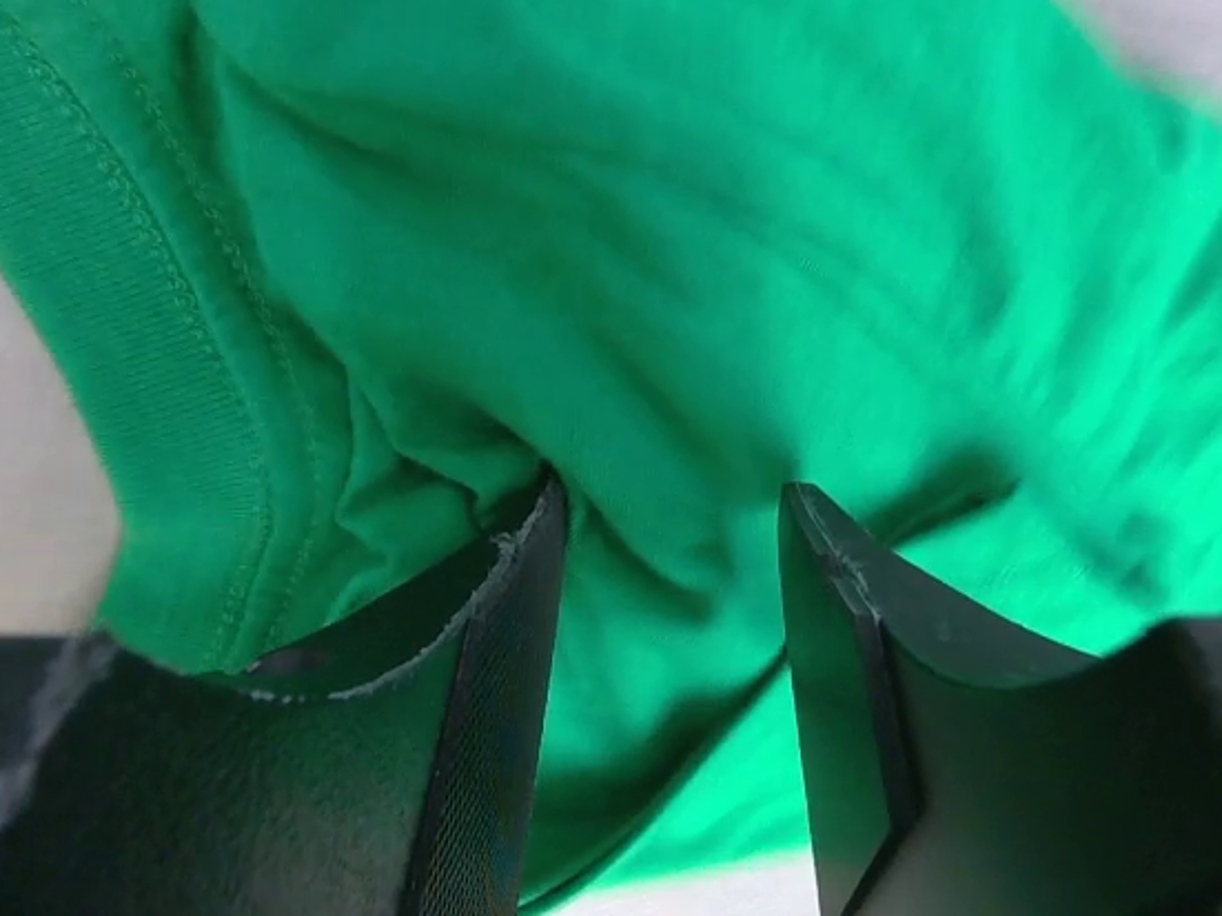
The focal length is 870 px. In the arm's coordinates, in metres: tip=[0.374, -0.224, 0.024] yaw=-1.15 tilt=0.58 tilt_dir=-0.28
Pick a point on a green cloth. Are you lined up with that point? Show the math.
Green cloth: at (681, 178)
Spot straight below the gripper: (664, 483)
Gap right in the picture ≈ 0.004 m
Gap up in the picture ≈ 0.052 m
Picture right, in the arm's axes = (cos(yaw), sin(yaw)) = (cos(-1.15), sin(-1.15)) = (0.408, -0.913)
Picture up, in the arm's axes = (-sin(yaw), cos(yaw)) = (0.913, 0.408)
Move = gap right × picture right + gap up × picture up = 0.004 × (0.408, -0.913) + 0.052 × (0.913, 0.408) = (0.049, 0.018) m
New position = tip + move = (0.374, -0.224) + (0.049, 0.018) = (0.423, -0.206) m
Length of the move = √(0.049² + 0.018²) = 0.052 m
Lined up (within 0.02 m)? 0.052 ≥ 0.02, so no
